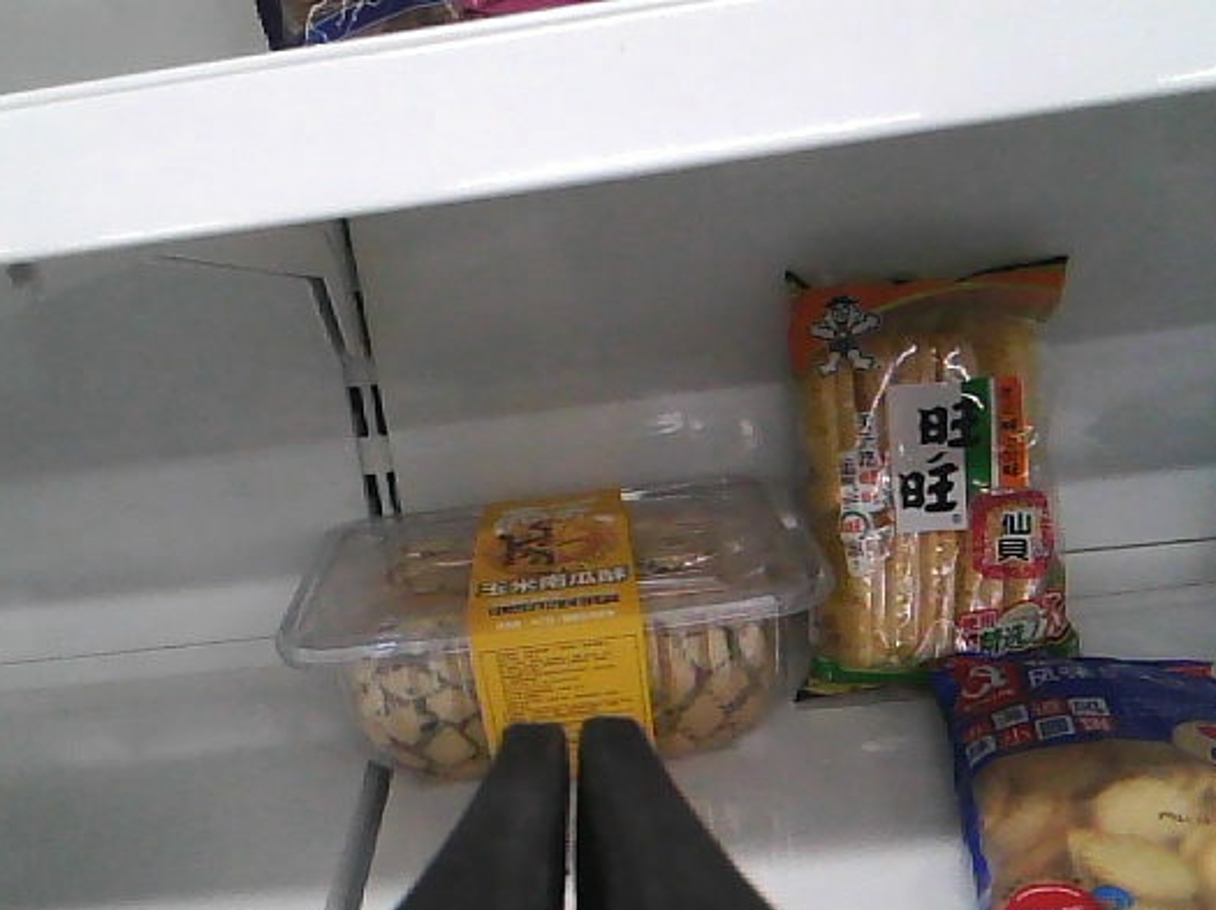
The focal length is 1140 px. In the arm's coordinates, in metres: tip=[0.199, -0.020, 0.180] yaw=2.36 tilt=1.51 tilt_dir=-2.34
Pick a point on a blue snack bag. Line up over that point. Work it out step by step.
Blue snack bag: pixel (1108, 832)
Where the gripper would land: below the picture
Error right in the picture ~ 0.170 m
Error up in the picture ~ 0.222 m
Picture right, in the arm's axes = (cos(yaw), sin(yaw)) = (cos(2.36), sin(2.36)) = (-0.710, 0.704)
Picture up, in the arm's axes = (-sin(yaw), cos(yaw)) = (-0.704, -0.710)
Move = error right * picture right + error up * picture up = 0.170 * (-0.710, 0.704) + 0.222 * (-0.704, -0.710) = (-0.277, -0.038) m
Goal = tip + move = (0.199, -0.020) + (-0.277, -0.038) = (-0.078, -0.058) m
Distance to move = sqrt((-0.277)**2 + (-0.038)**2) = 0.280 m
Lined up before the move (within 0.02 m)? 0.280 >= 0.02, so no
